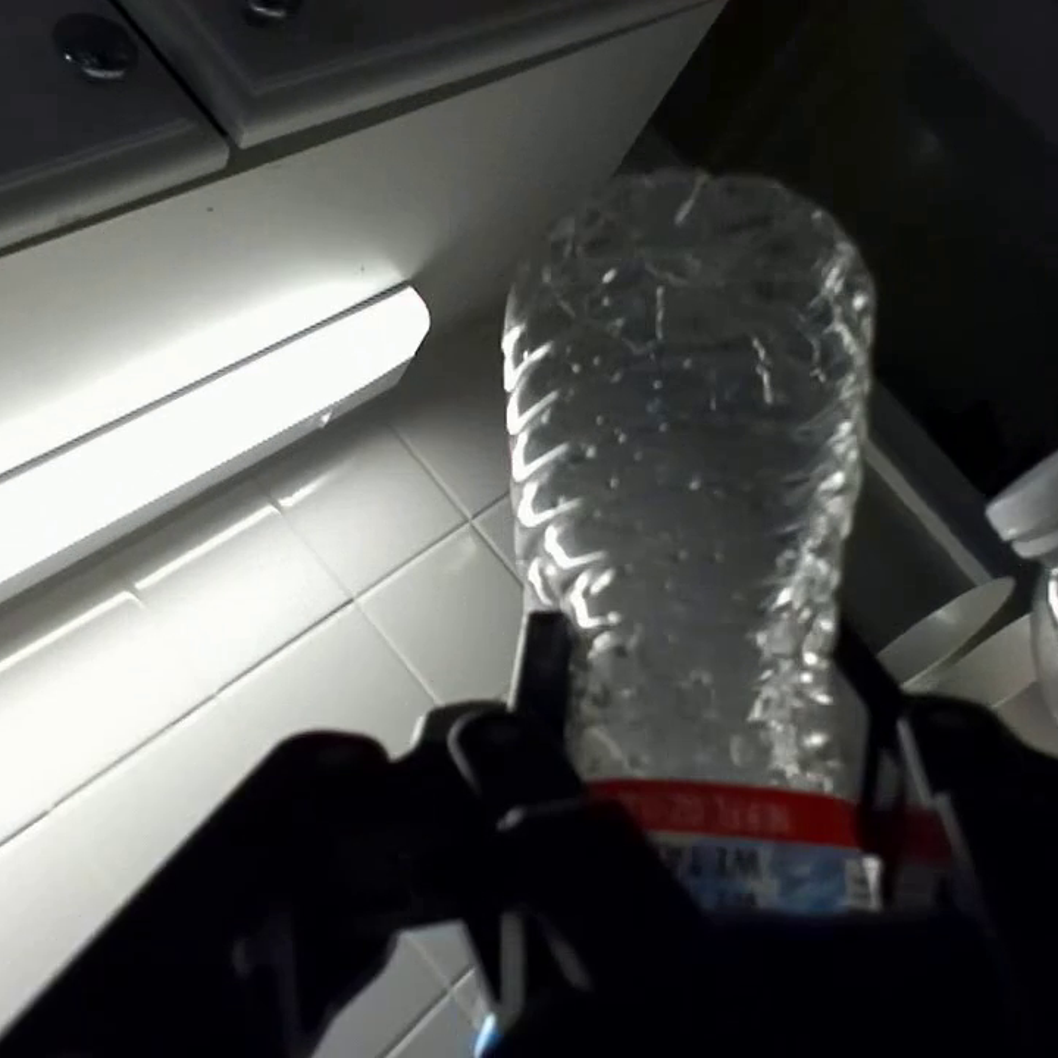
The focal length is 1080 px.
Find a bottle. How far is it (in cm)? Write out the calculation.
Location: (686, 443)
Endpoints: (514, 545), (848, 537)
Size in the image = sqrt((848 - 514)^2 + (545 - 537)^2) = 334 px
Actual size: about 4.6 cm
Depth = focal length * actual size / size in the image = 1080 * 4.6 / 334 = 14.9 cm
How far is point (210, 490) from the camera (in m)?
0.751
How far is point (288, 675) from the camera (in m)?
0.725
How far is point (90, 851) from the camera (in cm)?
62.1
